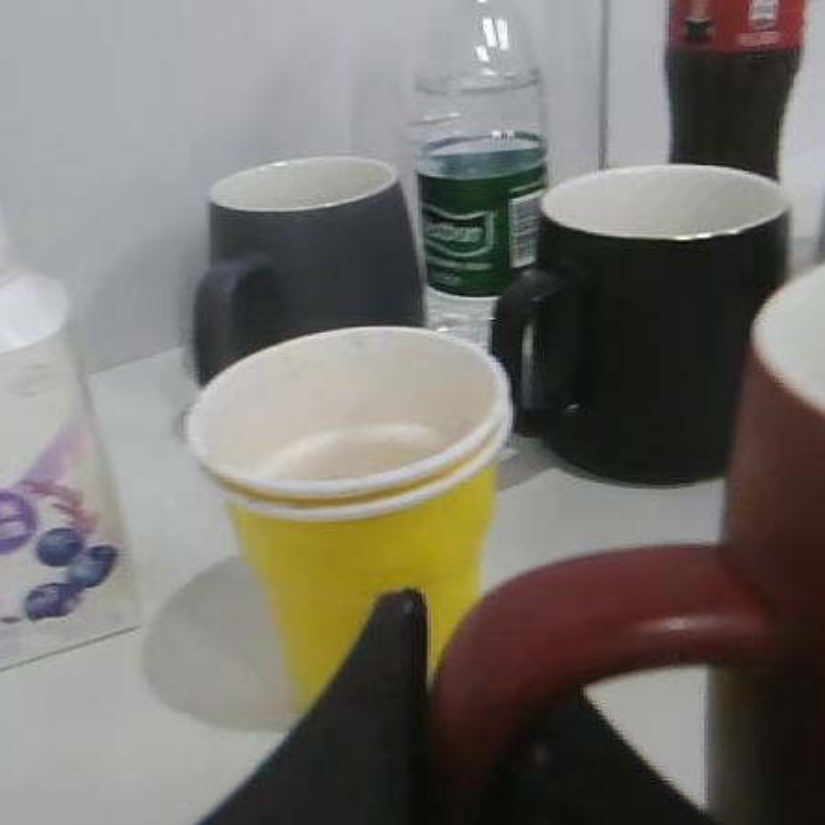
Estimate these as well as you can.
> Dragging the handle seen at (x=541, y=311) to the left in the image: toward the centre or away from the centre?
Toward the centre.
> If the camera swivels sideways, in which direction, right or left, is the handle lost before it is ever centred?
Left.
